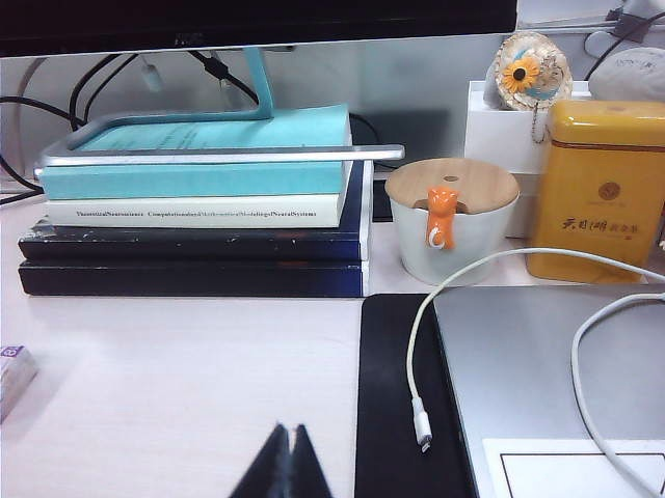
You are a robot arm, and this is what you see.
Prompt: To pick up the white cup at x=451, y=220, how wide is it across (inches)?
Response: 3.5 in

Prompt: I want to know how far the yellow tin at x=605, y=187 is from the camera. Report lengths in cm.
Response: 34.6 cm

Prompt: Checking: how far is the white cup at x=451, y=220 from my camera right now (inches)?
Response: 13.2 in

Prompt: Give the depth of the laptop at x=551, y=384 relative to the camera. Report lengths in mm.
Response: 266 mm

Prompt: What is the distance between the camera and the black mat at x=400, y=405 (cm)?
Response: 28.3 cm

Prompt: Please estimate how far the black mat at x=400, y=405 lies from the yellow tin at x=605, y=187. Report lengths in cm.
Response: 21.9 cm

